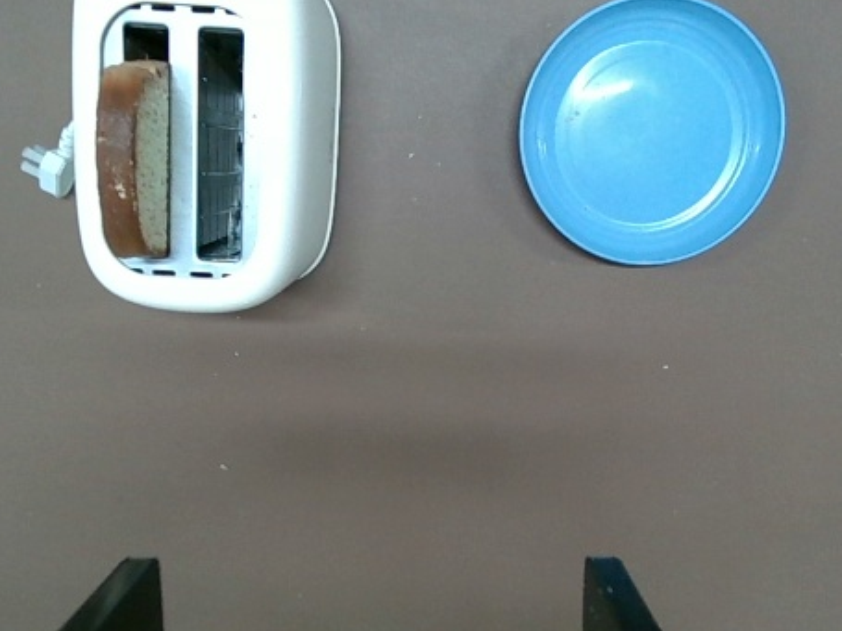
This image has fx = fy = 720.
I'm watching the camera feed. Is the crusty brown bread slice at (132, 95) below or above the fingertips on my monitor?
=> Above
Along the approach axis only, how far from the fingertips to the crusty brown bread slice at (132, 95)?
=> 0.200 m
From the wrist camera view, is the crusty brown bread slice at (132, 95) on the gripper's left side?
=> Yes
